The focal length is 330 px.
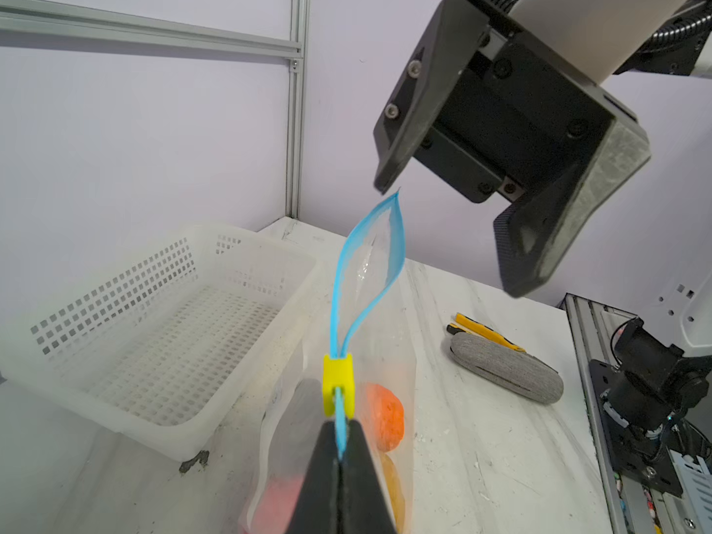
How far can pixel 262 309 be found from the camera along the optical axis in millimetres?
587

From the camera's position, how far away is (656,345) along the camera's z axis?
0.42 metres

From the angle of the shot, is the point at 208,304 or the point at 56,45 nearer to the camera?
the point at 56,45

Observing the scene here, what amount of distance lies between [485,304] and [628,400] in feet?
0.88

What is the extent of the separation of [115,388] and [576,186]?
0.52 m

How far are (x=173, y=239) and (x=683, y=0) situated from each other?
0.60 m

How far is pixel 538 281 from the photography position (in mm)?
114

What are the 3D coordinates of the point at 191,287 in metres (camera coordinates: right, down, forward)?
(-0.299, 0.034, 0.592)

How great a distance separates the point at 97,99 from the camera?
427 millimetres

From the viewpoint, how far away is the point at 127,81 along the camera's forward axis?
0.46 m

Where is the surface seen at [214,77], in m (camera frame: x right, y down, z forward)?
(-0.262, -0.327, 0.588)

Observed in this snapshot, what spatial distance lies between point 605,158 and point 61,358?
55.1 cm

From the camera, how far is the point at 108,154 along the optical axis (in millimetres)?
462

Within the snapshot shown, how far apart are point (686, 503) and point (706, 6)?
49.2cm

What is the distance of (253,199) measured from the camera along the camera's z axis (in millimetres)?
799

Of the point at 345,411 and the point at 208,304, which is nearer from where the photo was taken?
the point at 345,411

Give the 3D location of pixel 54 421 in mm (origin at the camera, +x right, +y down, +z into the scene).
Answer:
(-353, 168, 380)

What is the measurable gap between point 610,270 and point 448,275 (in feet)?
1.09

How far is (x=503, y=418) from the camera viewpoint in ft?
1.56

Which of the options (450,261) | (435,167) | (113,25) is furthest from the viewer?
(450,261)

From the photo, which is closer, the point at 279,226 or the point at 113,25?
the point at 113,25

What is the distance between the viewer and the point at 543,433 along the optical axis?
467 millimetres

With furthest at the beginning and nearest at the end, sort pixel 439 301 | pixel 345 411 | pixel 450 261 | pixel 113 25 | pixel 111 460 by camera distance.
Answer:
pixel 450 261 > pixel 439 301 > pixel 113 25 > pixel 111 460 > pixel 345 411
